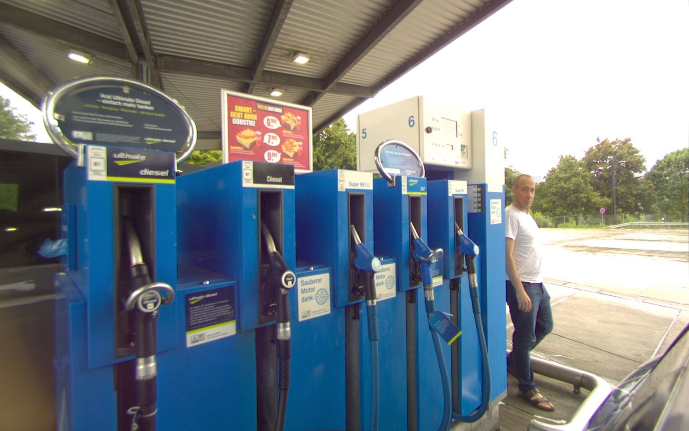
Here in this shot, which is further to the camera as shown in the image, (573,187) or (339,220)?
(573,187)

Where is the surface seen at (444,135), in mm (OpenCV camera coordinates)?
(519, -363, 1778)

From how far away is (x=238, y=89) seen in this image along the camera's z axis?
4.51 feet

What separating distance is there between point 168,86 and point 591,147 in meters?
67.1

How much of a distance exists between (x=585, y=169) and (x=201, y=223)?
191 feet

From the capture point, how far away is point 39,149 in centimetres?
192

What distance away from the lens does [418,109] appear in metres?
1.99

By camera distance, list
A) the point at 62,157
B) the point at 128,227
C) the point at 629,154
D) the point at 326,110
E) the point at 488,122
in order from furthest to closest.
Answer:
the point at 629,154
the point at 488,122
the point at 62,157
the point at 326,110
the point at 128,227

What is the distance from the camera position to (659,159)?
5156 centimetres

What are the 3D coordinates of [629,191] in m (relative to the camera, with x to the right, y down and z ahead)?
(39.11, -2.57, 48.05)

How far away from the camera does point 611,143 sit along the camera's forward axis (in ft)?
162

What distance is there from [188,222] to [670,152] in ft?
223

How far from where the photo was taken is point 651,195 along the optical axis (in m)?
47.2

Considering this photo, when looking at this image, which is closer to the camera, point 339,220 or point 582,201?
point 339,220

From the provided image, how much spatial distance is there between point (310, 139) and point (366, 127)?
0.65m

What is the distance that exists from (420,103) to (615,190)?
60.1 metres

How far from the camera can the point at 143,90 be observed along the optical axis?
3.44 ft

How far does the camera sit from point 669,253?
14020 millimetres

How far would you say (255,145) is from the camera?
1381 millimetres

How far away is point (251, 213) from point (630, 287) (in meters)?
8.36

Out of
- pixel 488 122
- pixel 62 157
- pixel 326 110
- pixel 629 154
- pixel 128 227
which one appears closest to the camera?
pixel 128 227

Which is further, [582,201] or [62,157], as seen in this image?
[582,201]

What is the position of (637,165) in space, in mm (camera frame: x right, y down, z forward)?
(39974, -5973, 47908)
